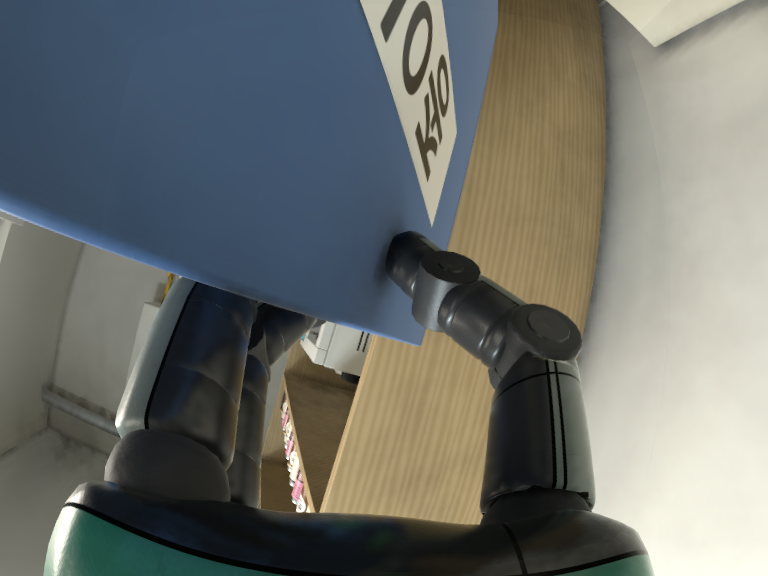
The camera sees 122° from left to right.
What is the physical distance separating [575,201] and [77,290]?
2435 millimetres

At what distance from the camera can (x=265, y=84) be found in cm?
4.2

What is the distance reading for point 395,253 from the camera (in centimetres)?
11.6

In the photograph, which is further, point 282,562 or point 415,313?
point 415,313

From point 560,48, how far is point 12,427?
9.002ft

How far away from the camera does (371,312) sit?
118mm

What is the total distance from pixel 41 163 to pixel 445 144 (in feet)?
0.558

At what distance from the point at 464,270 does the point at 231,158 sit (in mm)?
76

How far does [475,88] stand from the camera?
0.230m

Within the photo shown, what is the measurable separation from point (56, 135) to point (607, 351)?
2.026 ft

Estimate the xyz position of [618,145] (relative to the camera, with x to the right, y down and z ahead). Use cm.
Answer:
(46.1, -28.0, 56.9)

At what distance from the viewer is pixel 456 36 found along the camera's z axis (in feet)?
0.455

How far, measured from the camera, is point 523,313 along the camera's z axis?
0.087 metres

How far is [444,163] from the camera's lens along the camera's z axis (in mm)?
175

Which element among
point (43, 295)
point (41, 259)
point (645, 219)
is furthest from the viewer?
point (43, 295)

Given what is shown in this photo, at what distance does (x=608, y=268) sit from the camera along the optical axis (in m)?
0.539

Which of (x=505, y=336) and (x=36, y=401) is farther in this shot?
(x=36, y=401)

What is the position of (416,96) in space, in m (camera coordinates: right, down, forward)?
(0.010, -0.061, 0.105)

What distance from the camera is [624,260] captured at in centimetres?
50.8

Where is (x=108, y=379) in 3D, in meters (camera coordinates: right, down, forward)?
(-1.645, 0.546, 1.675)

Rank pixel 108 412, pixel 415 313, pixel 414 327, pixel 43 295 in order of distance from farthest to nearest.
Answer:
pixel 108 412 > pixel 43 295 > pixel 414 327 > pixel 415 313

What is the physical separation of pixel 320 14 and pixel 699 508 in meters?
0.531

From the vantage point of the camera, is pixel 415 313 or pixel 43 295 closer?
pixel 415 313
